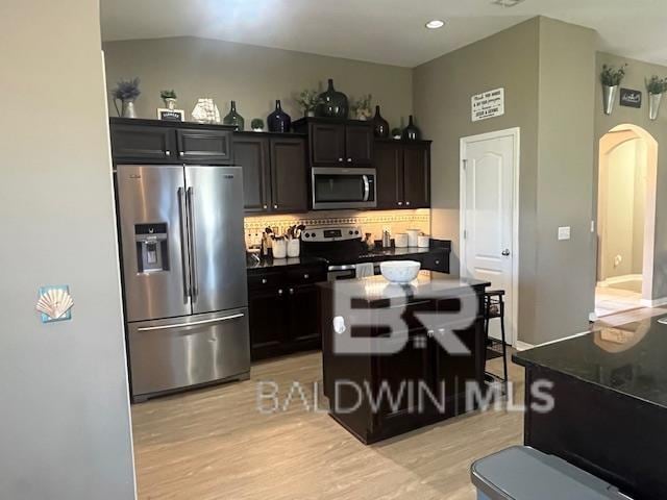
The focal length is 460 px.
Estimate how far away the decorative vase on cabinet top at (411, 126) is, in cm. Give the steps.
Edges: (411, 114), (411, 140)
Physical size: about 31.1 cm
Size in pixels = 140 - 114 = 26 px
Distance = focal length * physical size / size in pixels = 460 * 31.1 / 26 = 550.2 cm
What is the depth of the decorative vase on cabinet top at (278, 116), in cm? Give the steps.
Edges: (278, 99), (278, 133)
Physical size: about 35.0 cm
Size in pixels = 133 - 99 = 34 px
Distance = focal length * physical size / size in pixels = 460 * 35.0 / 34 = 473.5 cm
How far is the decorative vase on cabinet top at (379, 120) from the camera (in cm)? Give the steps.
Edges: (377, 105), (383, 138)
Physical size: about 39.1 cm
Size in pixels = sqrt((383 - 377)^2 + (138 - 105)^2) = 34 px
Distance = focal length * physical size / size in pixels = 460 * 39.1 / 34 = 529.0 cm
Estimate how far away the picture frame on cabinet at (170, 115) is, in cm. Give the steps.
Edges: (157, 113), (184, 116)
Physical size: about 23.4 cm
Size in pixels = sqrt((184 - 157)^2 + (116 - 113)^2) = 27 px
Distance = focal length * physical size / size in pixels = 460 * 23.4 / 27 = 398.7 cm
